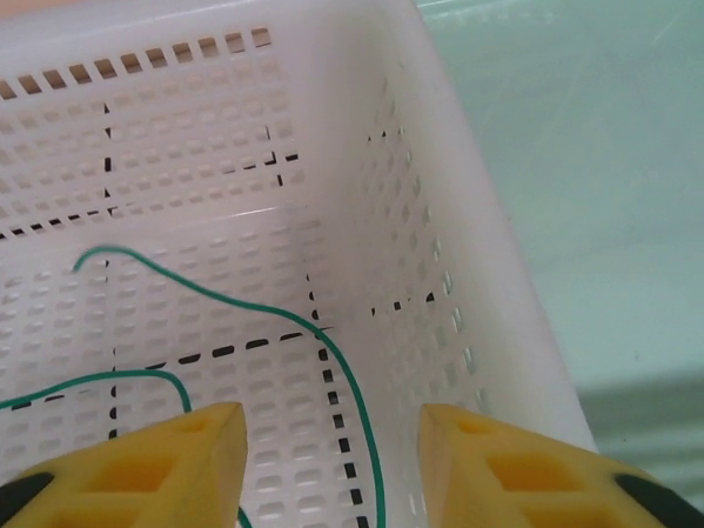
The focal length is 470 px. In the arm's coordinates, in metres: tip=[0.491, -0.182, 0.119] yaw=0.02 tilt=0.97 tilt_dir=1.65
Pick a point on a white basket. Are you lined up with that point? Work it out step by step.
White basket: pixel (340, 41)
Going straight down, the gripper lands at: (355, 465)
Gap right in the picture ~ 0.003 m
Gap up in the picture ~ 0.139 m
Picture right, in the arm's axes = (cos(yaw), sin(yaw)) = (cos(0.02), sin(0.02)) = (1.000, 0.020)
Picture up, in the arm's axes = (-sin(yaw), cos(yaw)) = (-0.020, 1.000)
Move = gap right * picture right + gap up * picture up = 0.003 * (1.000, 0.020) + 0.139 * (-0.020, 1.000) = (0.000, 0.139) m
Goal = tip + move = (0.491, -0.182) + (0.000, 0.139) = (0.491, -0.043) m
Length of the move = sqrt(0.000**2 + 0.139**2) = 0.139 m
Lined up (within 0.02 m)? 0.139 >= 0.02, so no
